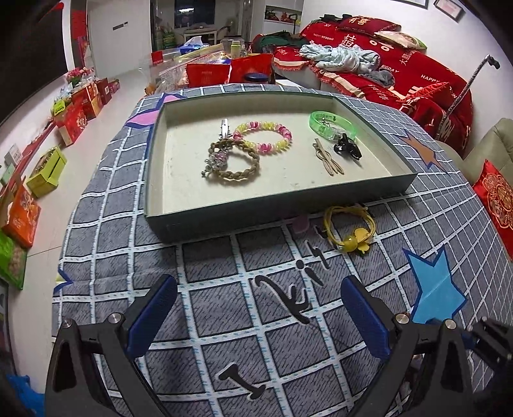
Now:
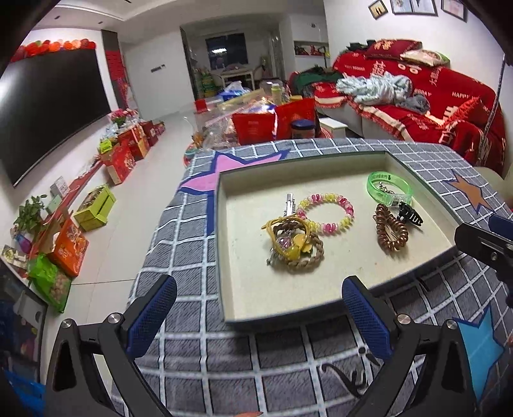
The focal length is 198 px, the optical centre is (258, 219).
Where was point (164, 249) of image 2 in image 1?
[104, 175]
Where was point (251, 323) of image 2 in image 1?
[174, 222]
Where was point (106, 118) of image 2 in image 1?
[61, 78]
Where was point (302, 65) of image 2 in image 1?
[270, 29]
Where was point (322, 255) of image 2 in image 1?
[257, 169]
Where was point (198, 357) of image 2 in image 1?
[125, 273]
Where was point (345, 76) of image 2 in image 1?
[311, 43]
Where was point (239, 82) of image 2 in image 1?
[199, 37]
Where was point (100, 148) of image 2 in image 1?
[54, 109]
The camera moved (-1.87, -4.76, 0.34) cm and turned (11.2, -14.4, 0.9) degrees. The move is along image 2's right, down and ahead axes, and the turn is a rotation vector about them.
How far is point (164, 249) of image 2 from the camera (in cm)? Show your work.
Same point in image 1: (104, 175)
Lens distortion: too large to triangulate
Estimated depth ≈ 22.5 cm
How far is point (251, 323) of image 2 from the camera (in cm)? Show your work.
Same point in image 1: (174, 222)
Lens distortion: too large to triangulate
Estimated depth ≈ 13.0 cm
